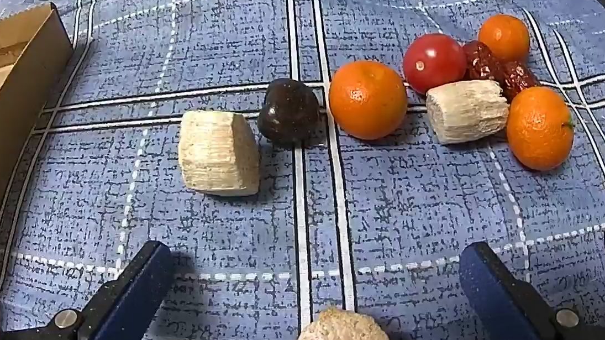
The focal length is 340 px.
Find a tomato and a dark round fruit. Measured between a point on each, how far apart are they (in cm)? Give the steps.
Tomato: pixel (434, 62), depth: about 13.9 cm
Dark round fruit: pixel (288, 112), depth: about 13.1 cm
Difference in the image plane: about 6.7 cm
Depth difference = 13.9 - 13.1 = 0.8 cm
Straight-line distance = sqrt(difference in the image plane^2 + depth difference^2) = sqrt(6.7^2 + 0.8^2) = 6.7 cm
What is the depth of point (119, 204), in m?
0.123
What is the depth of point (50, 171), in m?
0.131
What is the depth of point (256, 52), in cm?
17.4
